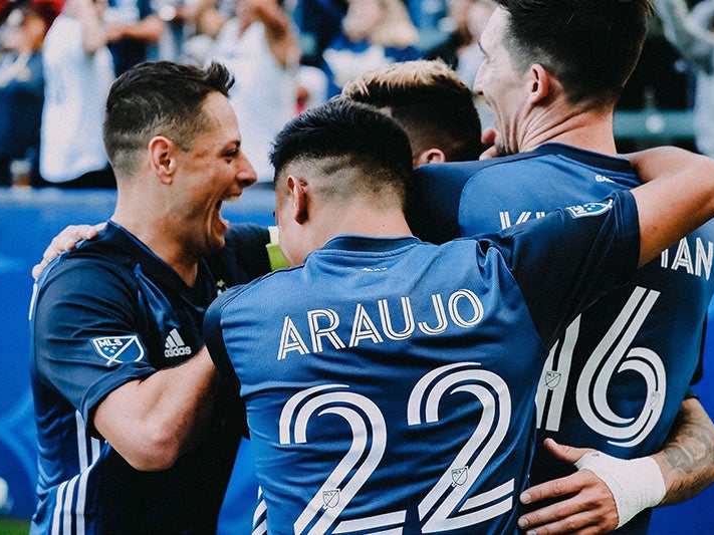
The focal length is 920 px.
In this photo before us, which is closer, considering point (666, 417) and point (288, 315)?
point (288, 315)

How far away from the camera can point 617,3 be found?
209 cm

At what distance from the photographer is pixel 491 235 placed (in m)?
1.89

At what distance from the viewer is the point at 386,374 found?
1789mm

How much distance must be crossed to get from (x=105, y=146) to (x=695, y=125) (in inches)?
133

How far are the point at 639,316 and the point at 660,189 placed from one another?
30 cm

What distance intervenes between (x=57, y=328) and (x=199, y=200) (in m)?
0.64

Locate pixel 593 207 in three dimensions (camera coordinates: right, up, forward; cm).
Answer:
(49, 12, 189)

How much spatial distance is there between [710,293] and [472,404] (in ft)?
2.44

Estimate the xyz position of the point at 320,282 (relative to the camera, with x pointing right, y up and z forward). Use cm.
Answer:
(-7, -3, 184)

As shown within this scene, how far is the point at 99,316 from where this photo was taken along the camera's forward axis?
231 cm

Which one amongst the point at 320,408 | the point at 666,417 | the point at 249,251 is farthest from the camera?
the point at 249,251

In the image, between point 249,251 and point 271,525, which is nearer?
point 271,525

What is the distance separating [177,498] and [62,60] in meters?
4.30

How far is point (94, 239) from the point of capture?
100 inches

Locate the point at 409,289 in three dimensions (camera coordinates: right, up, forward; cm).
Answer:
(10, -4, 181)

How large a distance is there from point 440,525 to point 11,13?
566 cm

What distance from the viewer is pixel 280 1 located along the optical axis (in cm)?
536

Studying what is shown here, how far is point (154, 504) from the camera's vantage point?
7.99 ft

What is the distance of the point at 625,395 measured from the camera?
2051 mm

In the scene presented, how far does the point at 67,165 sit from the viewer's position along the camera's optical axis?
5.93 m

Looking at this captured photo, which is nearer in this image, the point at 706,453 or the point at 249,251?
the point at 706,453

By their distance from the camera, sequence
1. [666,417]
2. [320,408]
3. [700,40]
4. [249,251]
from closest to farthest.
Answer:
[320,408] → [666,417] → [249,251] → [700,40]
